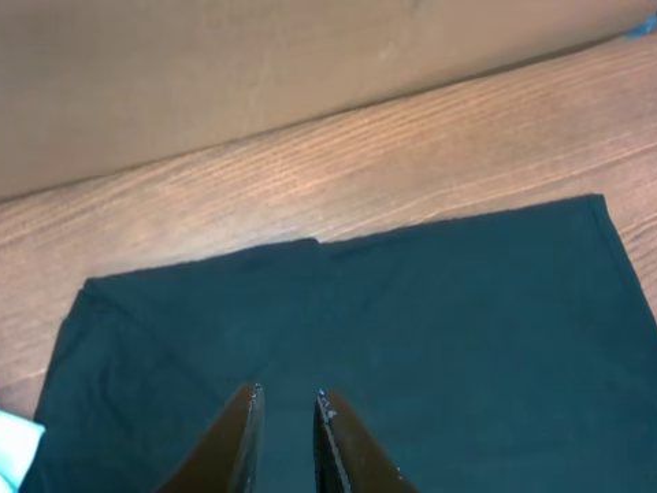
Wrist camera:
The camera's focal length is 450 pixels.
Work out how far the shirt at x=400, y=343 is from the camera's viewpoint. about 43.9 cm
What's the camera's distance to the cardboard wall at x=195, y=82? about 35.2 cm
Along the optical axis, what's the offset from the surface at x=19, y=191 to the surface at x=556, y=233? about 15.1 cm
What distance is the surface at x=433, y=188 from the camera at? about 52.0 cm
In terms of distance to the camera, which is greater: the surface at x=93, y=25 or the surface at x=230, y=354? the surface at x=230, y=354
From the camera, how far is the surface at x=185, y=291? about 40.2 cm
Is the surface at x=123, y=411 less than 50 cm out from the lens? yes
